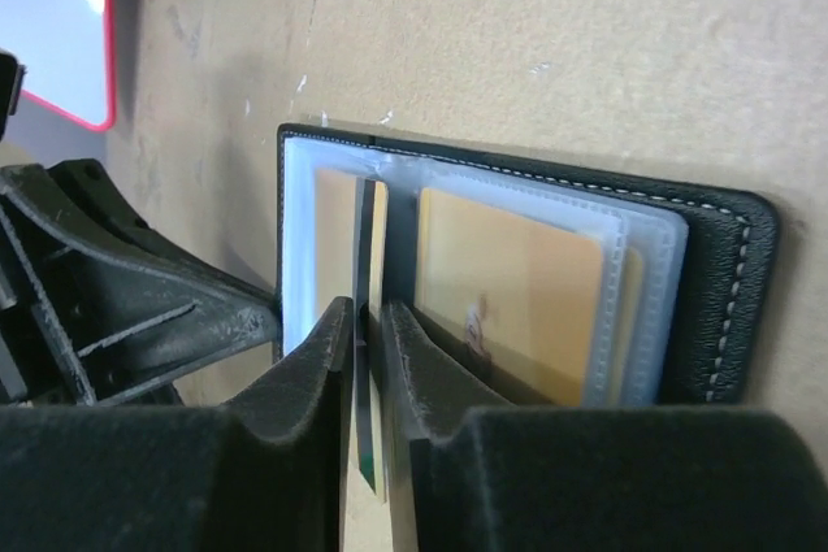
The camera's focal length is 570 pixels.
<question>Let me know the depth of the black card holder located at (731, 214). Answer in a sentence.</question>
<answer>The black card holder appears at a camera distance of 8.3 centimetres.</answer>
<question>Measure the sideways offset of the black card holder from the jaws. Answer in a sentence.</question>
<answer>The lateral move that lines the hand up with the black card holder is 5.5 centimetres right.</answer>
